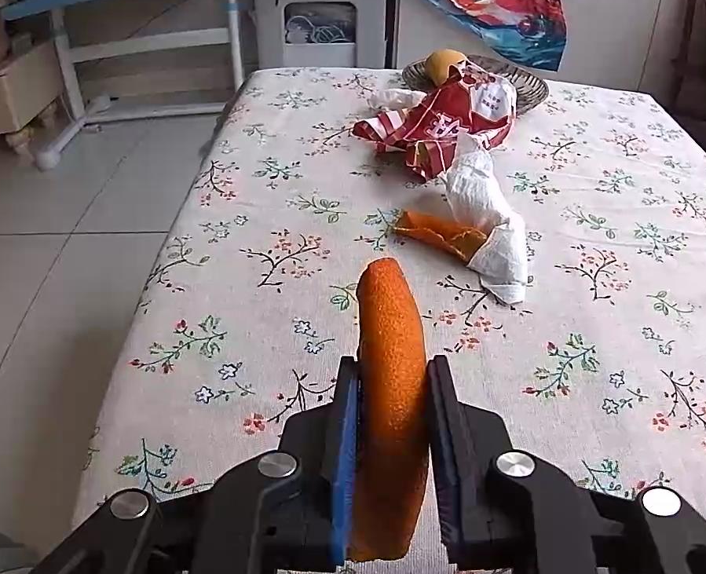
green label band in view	no
red wrapper position in the image	(453, 116)
